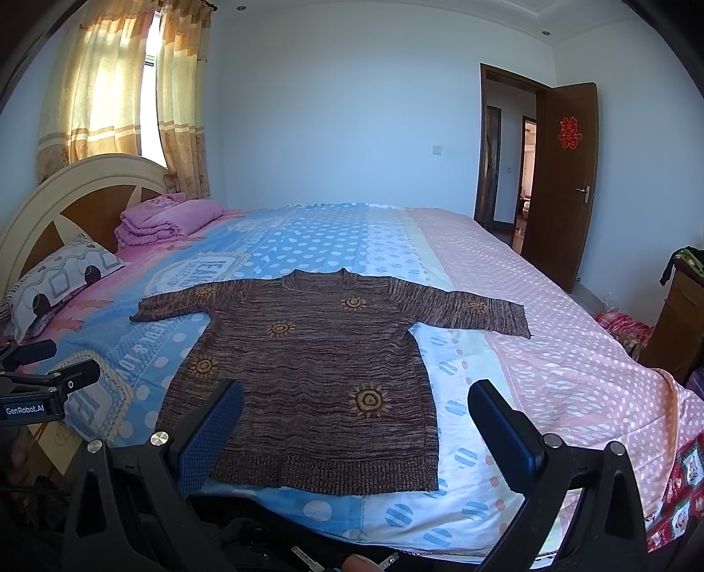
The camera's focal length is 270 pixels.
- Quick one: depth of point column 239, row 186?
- 2.286 m.
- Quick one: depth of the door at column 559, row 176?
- 1.677 m.
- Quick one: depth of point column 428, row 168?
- 2.116 m.
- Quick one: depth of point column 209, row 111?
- 1.642 m.
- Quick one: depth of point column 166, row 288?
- 0.589 m.
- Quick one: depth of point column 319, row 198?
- 2.315 m.
